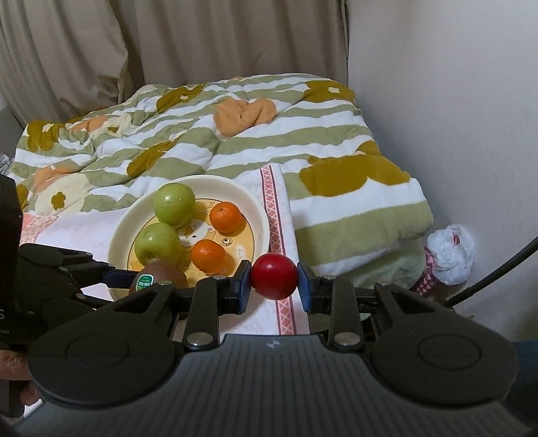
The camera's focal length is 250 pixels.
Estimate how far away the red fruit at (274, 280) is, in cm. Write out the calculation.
True size ≈ 2.6 cm
Endpoints: (274, 253), (274, 300)
Apparent size = 300 − 253 = 47 px
Depth = focal length × true size ÷ apparent size = 250 × 2.6 ÷ 47 = 13.8 cm
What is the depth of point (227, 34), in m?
1.055
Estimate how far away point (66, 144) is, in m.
0.805
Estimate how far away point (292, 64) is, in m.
1.247
